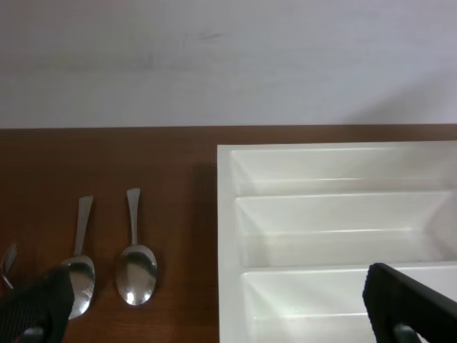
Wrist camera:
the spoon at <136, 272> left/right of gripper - Left
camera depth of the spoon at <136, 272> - 29.6 centimetres
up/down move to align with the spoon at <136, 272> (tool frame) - Down: 14.4 centimetres
